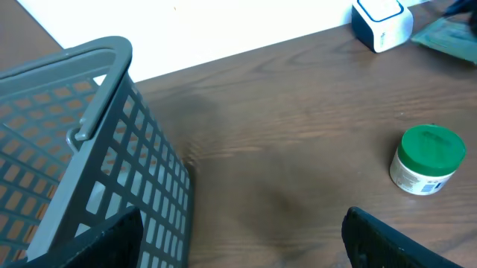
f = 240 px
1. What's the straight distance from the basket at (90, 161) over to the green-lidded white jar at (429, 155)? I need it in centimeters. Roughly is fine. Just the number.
36
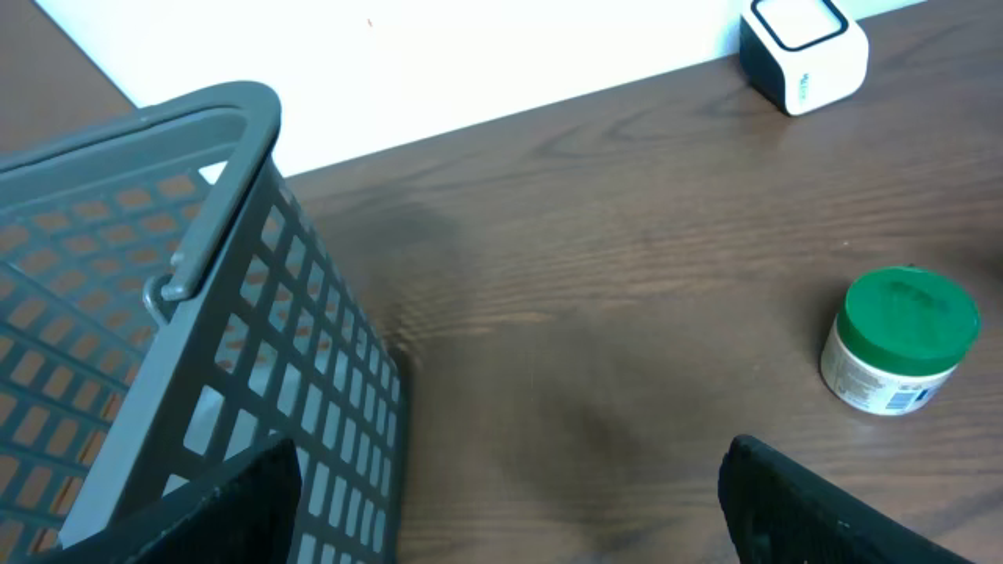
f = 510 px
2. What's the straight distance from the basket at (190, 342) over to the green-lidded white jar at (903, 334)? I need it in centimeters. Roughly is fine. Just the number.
36
